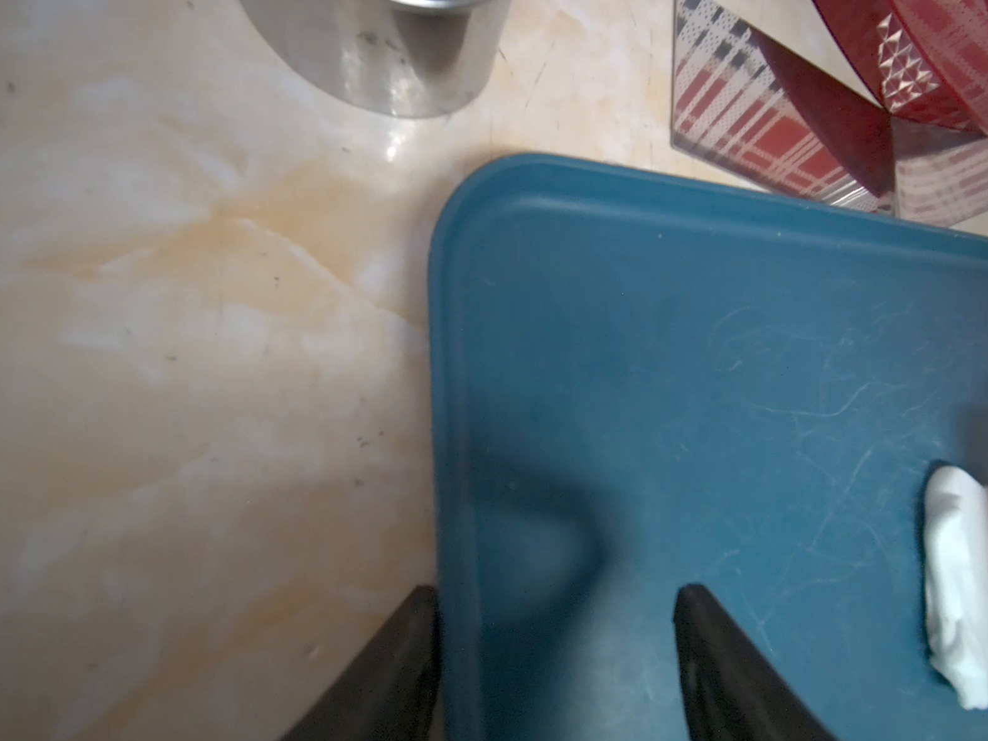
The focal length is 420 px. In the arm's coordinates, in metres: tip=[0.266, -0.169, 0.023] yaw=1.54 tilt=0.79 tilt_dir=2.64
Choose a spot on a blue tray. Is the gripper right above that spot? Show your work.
Blue tray: at (715, 365)
Going straight down, the gripper lands at: (539, 600)
Gap right in the image ≈ 0.060 m
Gap up in the image ≈ 0.060 m
Image right, in the arm's axes = (cos(yaw), sin(yaw)) = (cos(1.54), sin(1.54)) = (0.031, 1.000)
Image up, in the arm's axes = (-sin(yaw), cos(yaw)) = (-1.000, 0.031)
Move = gap right × image right + gap up × image up = 0.060 × (0.031, 1.000) + 0.060 × (-1.000, 0.031) = (-0.058, 0.062) m
Target = tip + move = (0.266, -0.169) + (-0.058, 0.062) = (0.208, -0.107) m
Length of the move = √((-0.058)² + 0.062²) = 0.085 m
Lined up (within 0.02 m)? 0.085 ≥ 0.02, so no
